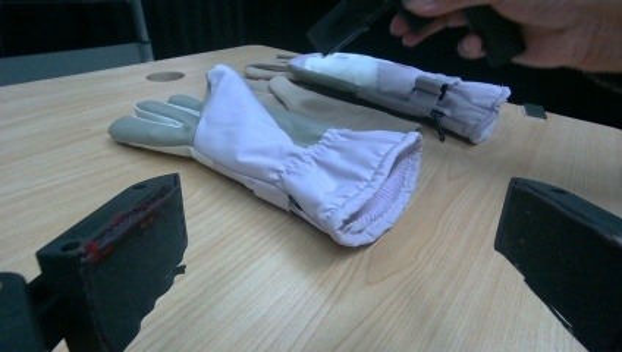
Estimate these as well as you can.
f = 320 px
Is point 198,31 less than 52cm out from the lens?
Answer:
No
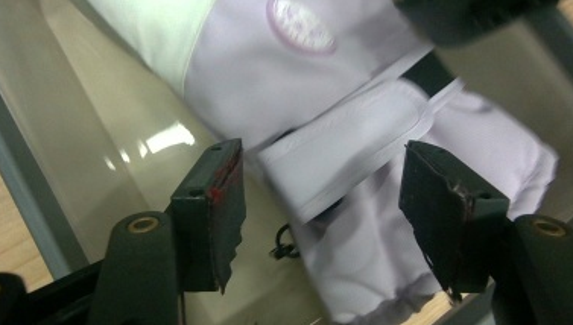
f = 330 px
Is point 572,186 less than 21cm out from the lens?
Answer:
Yes
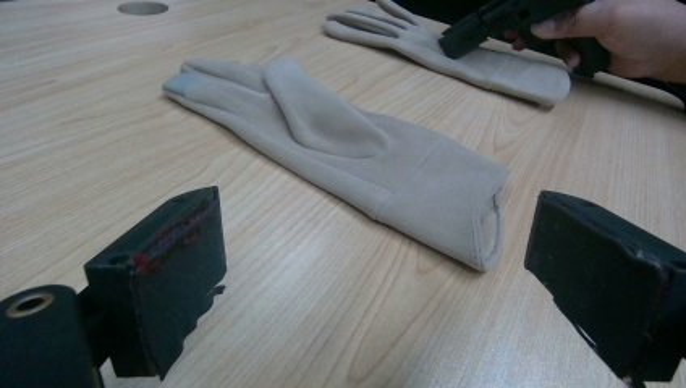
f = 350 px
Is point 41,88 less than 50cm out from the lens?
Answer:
Yes
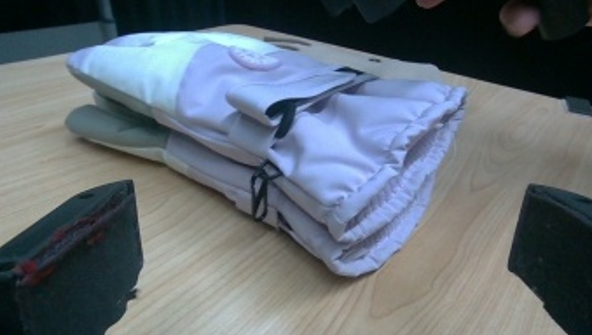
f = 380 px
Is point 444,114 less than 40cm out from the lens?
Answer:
Yes
